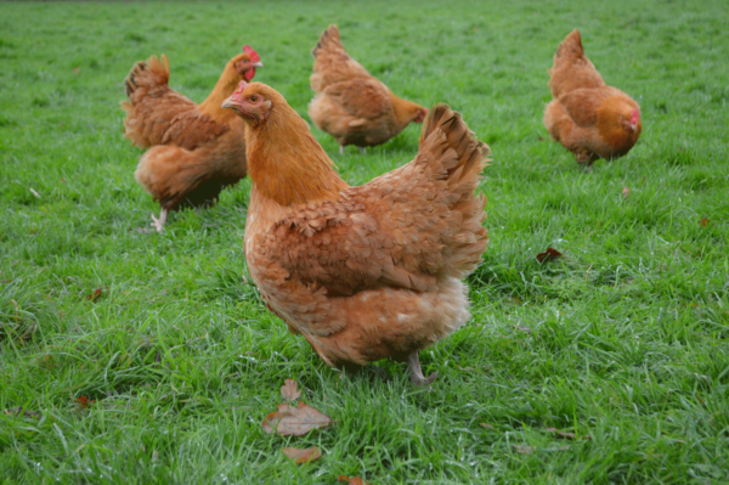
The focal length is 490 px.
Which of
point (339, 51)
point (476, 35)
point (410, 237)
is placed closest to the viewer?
point (410, 237)

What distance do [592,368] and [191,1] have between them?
85.1 feet

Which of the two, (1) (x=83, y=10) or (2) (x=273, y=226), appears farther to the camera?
(1) (x=83, y=10)

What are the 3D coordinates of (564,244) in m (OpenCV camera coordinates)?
(1.53, 0.02, 3.77)

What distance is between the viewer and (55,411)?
2.36 metres

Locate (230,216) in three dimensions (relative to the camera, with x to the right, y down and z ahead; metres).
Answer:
(-1.35, -0.26, 4.92)

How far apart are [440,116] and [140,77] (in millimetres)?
4172

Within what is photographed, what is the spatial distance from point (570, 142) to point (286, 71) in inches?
264

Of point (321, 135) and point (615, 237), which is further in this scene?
point (321, 135)

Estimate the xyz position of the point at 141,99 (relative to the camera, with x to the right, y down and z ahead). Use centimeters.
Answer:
(-246, -158, 541)

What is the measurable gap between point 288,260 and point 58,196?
403 cm

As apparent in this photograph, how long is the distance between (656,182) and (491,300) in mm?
2441

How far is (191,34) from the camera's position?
1409 cm

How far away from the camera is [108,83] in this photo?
1003cm

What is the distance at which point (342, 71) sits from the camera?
7379 millimetres

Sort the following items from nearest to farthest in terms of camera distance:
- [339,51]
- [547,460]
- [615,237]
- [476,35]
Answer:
[547,460] → [615,237] → [339,51] → [476,35]

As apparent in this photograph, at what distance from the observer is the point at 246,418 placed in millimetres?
2338

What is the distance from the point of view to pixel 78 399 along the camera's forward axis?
249 cm

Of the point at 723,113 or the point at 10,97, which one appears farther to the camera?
the point at 10,97

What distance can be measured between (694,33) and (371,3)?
14.1 m

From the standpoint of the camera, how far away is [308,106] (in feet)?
25.5

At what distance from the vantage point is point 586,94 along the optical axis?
5.88 m

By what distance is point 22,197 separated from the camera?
5.20m
